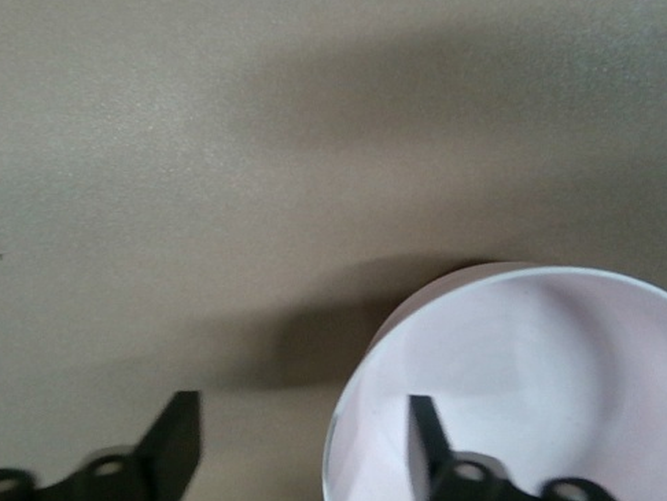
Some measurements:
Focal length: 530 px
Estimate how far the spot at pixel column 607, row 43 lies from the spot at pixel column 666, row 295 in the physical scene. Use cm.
7.4 cm.
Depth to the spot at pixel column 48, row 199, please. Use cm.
16.8 cm.
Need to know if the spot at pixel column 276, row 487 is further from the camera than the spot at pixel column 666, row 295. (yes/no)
Yes.
